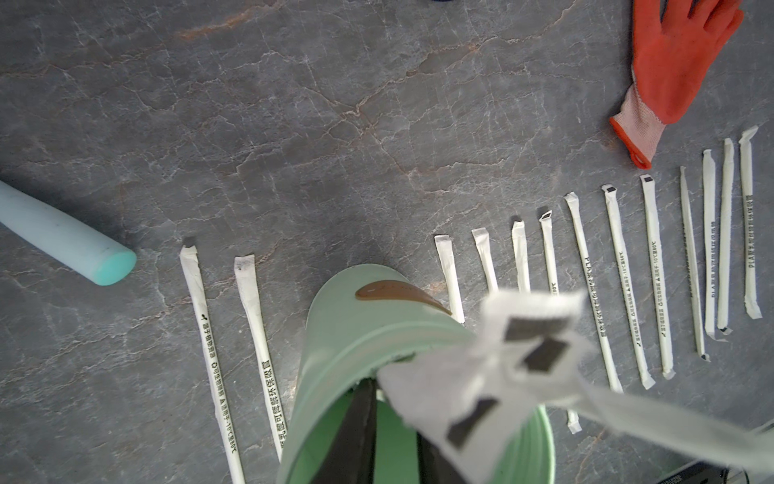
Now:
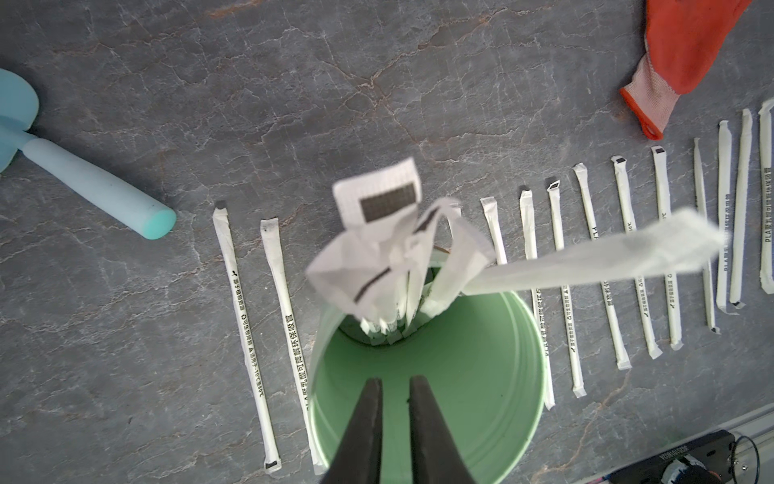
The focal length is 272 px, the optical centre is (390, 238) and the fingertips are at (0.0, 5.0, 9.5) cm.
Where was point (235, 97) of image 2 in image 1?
[207, 124]
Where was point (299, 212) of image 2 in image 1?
[278, 247]
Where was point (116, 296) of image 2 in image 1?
[64, 347]
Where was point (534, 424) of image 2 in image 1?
out of view
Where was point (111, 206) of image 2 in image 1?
[57, 250]
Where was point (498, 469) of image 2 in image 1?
out of view
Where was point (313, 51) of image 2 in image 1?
[294, 76]
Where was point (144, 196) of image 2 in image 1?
[99, 236]
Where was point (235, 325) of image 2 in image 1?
[204, 373]
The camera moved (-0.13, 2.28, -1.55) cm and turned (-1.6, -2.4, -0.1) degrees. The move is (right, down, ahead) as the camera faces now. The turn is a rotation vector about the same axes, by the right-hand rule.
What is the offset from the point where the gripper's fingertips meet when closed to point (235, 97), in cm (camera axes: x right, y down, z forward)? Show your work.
Same point in image 1: (207, 124)
Lens distortion: small, but non-square pixels can throw off triangulation
Depth ≈ 22.7 cm
Right of the camera ≈ -12.9 cm
Down from the camera ≈ -11.1 cm
Offset = (right, down, depth) − fingertips = (-12.9, -11.1, 22.7) − (0.0, 5.0, 9.5) = (-12.9, -16.1, 13.2) cm
Between the fingers? no
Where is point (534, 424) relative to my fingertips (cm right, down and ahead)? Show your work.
Same point in image 1: out of view, so can't triangulate
Depth ≈ 10.2 cm
Right of the camera ≈ 5.4 cm
Down from the camera ≈ 6.5 cm
Offset = (right, down, depth) − fingertips = (5.4, 6.5, 10.2) − (0.0, 5.0, 9.5) = (5.4, 1.5, 0.7) cm
Between the fingers? no
